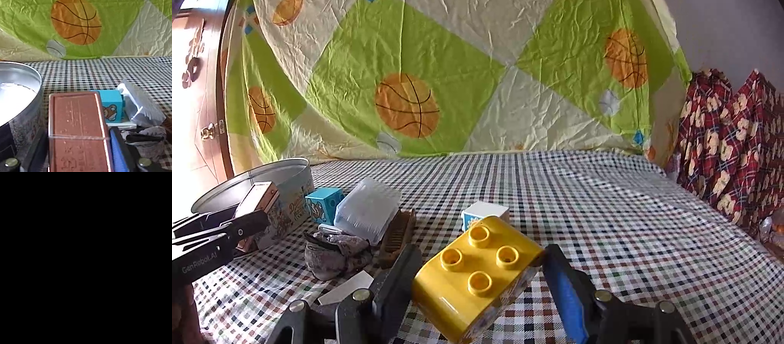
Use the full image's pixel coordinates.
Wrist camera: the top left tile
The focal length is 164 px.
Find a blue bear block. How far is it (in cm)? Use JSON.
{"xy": [111, 106], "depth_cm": 18.8}
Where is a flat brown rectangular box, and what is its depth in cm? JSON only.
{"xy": [79, 137], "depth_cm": 10.8}
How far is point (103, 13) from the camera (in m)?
0.46
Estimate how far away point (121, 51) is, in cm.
54.1
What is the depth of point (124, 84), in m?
0.23
